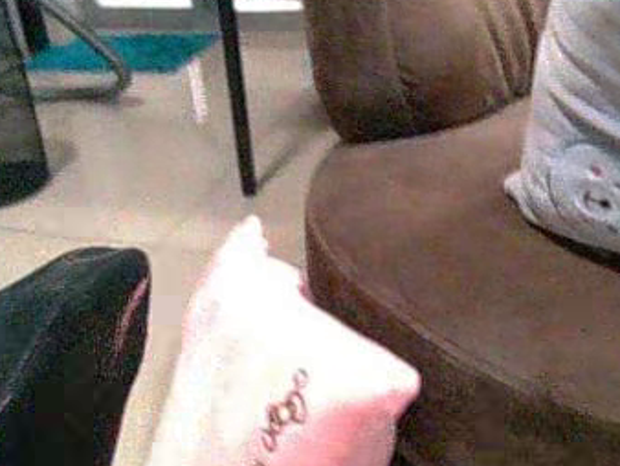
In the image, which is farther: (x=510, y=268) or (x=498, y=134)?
(x=498, y=134)

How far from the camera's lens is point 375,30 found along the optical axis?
0.635m

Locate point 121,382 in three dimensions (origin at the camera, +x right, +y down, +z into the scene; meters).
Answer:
(-0.023, 0.019, 0.093)

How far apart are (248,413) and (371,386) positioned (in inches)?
3.95

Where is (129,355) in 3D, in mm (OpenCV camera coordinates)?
(-23, 16, 96)

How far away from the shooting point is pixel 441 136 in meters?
0.669

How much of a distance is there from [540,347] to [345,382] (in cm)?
12.6

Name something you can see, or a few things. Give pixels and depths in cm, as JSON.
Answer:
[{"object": "pink pillow", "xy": [265, 465], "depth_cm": 51.8}]

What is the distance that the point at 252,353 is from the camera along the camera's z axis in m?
0.543

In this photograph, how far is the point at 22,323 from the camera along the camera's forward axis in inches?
2.91

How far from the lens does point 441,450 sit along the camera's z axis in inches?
20.92

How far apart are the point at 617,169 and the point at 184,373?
37.6cm

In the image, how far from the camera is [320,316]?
551 millimetres

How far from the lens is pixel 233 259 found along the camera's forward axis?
0.628 m

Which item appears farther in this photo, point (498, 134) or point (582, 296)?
point (498, 134)

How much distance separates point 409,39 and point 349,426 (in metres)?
0.341

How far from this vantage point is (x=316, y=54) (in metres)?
0.667

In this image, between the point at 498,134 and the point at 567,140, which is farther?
the point at 498,134
